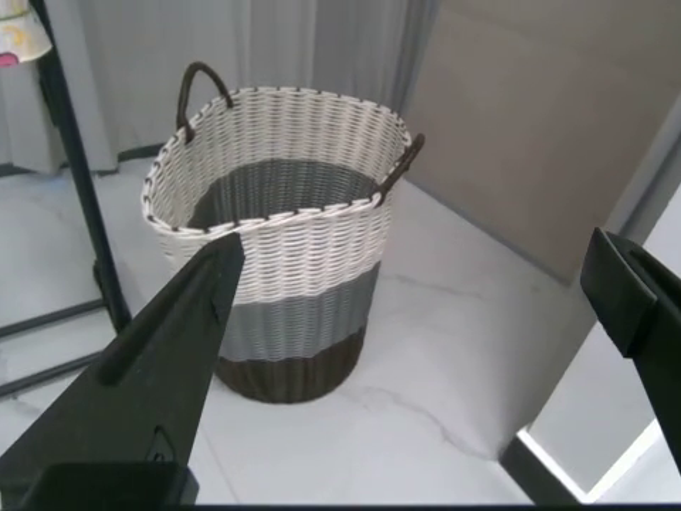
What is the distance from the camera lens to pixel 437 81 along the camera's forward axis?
1.45 metres

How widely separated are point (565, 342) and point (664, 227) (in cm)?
68.5

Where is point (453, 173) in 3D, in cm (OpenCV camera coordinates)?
(37.0, -26.6, 147.1)

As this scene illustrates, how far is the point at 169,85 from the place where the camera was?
144.3 centimetres

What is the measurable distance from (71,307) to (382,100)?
1.45m

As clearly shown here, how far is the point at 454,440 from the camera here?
0.84 meters

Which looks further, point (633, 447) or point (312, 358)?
point (312, 358)

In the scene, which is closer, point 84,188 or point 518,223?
point 84,188

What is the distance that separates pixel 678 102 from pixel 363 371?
2.998 ft

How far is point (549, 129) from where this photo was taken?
119.3 cm

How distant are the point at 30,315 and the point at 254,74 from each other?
1.00 metres

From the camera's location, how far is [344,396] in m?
0.90

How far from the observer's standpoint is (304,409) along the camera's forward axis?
865 millimetres

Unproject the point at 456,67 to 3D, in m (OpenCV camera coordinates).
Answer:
(0.358, -0.581, 1.387)

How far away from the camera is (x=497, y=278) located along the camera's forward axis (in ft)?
4.07

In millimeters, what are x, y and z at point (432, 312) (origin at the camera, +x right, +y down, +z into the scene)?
(224, 140, 1104)

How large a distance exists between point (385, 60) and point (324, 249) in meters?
1.51

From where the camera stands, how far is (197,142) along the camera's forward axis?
74.4 centimetres

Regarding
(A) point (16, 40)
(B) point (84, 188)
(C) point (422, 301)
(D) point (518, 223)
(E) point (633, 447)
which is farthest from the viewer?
(D) point (518, 223)

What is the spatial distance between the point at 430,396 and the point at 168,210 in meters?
0.61

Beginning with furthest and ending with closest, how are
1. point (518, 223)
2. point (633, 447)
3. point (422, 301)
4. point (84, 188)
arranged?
point (518, 223), point (422, 301), point (84, 188), point (633, 447)

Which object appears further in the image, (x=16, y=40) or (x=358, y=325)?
(x=358, y=325)

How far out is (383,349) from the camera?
100.0 cm
